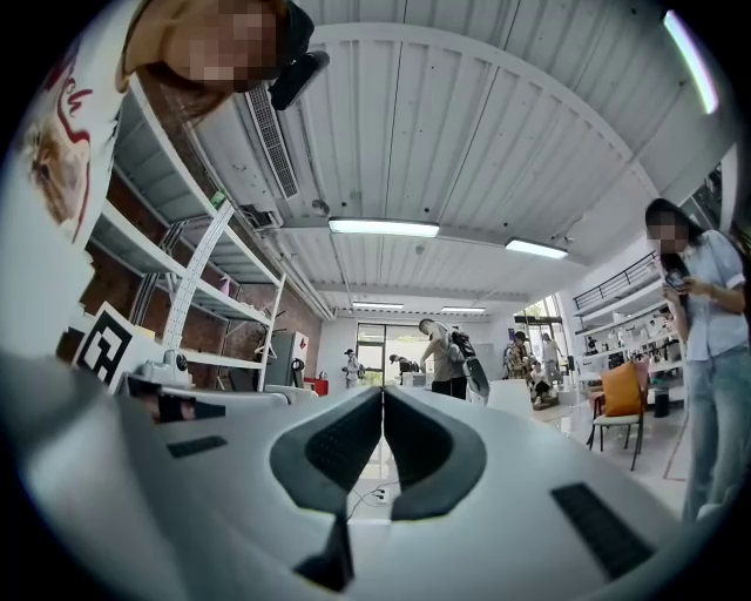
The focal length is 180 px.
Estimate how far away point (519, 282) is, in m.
3.52
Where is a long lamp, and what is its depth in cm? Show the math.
Position in the image: (393, 227)
Endpoints: (328, 225), (439, 230)
Apparent size = √((439 - 328)² + (230 - 225)²) = 111 px
Actual size ≈ 123.7 cm
Distance = focal length × actual size / apparent size = 180 × 123.7 / 111 = 200.6 cm
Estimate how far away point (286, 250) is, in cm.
235.1
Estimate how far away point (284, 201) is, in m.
1.96
